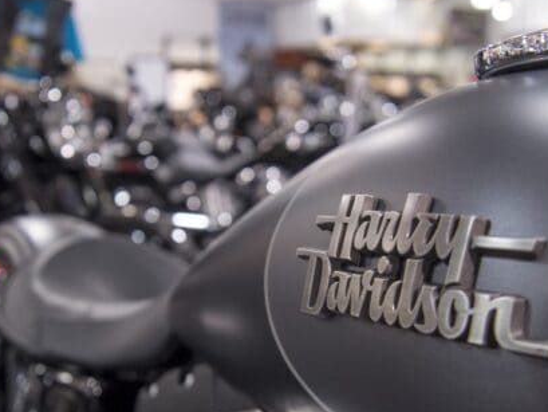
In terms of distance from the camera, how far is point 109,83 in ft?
46.4

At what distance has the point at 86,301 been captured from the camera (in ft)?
4.40

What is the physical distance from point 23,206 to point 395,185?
2.99 metres

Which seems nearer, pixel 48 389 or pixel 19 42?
pixel 48 389

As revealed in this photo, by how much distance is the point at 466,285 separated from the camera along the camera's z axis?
2.01ft

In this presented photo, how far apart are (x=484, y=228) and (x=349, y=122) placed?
4.69m

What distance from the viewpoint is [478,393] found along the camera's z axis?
2.01 ft

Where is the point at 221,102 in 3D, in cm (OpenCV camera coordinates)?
(-58, -115, 995)

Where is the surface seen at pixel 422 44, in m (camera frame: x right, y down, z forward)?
(3.20, -3.47, 19.62)

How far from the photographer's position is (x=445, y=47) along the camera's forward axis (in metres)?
19.2

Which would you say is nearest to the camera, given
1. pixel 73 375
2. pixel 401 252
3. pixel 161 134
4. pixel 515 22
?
pixel 401 252

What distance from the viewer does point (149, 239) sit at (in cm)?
351

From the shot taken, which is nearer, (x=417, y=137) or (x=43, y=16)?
(x=417, y=137)

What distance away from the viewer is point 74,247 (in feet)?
4.91

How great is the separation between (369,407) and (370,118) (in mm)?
5016

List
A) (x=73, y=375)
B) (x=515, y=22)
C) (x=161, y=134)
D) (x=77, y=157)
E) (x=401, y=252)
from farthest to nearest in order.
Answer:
(x=515, y=22), (x=161, y=134), (x=77, y=157), (x=73, y=375), (x=401, y=252)

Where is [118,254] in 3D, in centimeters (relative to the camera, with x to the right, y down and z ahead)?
(-26, 8, 149)

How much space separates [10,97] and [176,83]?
14.3 m

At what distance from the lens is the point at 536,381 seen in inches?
23.0

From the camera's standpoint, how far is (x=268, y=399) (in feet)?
2.73

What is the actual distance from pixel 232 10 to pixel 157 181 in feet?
48.7

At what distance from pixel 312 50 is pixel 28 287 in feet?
58.8
